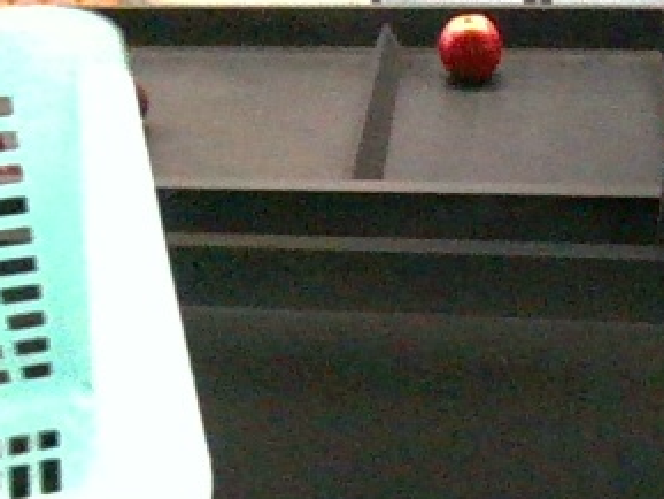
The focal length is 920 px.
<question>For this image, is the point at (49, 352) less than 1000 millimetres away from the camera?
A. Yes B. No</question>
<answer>A.</answer>
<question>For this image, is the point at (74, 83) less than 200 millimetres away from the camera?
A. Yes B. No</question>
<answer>B.</answer>
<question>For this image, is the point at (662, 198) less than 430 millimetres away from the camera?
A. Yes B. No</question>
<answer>B.</answer>
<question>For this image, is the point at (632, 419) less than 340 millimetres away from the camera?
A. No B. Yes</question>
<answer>A.</answer>
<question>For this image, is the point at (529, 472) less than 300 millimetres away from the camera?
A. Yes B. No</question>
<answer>B.</answer>
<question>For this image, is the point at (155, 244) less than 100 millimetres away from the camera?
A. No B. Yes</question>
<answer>A.</answer>
